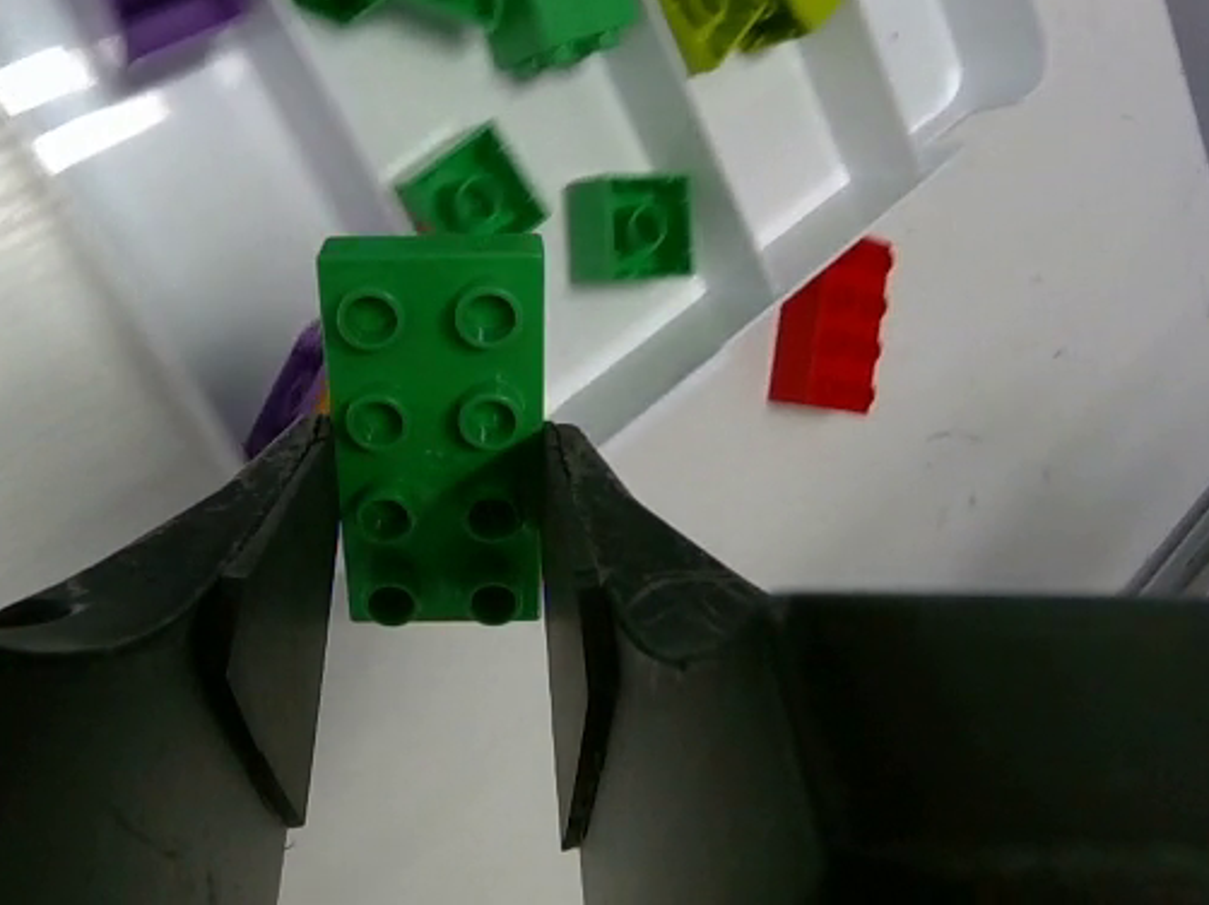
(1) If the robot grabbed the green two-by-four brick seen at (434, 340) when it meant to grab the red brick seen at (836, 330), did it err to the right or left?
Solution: left
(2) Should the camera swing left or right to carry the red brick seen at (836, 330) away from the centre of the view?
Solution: left
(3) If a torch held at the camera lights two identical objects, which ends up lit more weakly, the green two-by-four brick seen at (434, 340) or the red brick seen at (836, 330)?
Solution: the red brick
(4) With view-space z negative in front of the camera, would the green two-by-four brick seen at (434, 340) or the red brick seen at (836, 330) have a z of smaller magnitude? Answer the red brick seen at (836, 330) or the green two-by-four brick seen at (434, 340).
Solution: the green two-by-four brick
